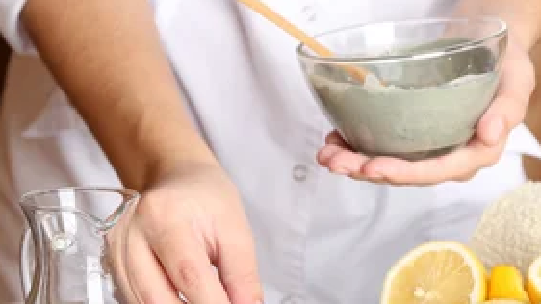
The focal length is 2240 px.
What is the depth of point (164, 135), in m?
1.274
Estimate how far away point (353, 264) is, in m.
1.528
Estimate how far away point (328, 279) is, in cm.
152.9
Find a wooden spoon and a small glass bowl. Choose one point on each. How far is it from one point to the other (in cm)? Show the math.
Wooden spoon: pixel (260, 8), depth ≈ 127.0 cm
Small glass bowl: pixel (407, 83), depth ≈ 120.7 cm
Gap in the image plane ≈ 9.5 cm
Depth gap = 127.0 − 120.7 = 6.3 cm
Total distance = √(gap in the image plane² + depth gap²) = √(9.5² + 6.3²) = 11.4 cm
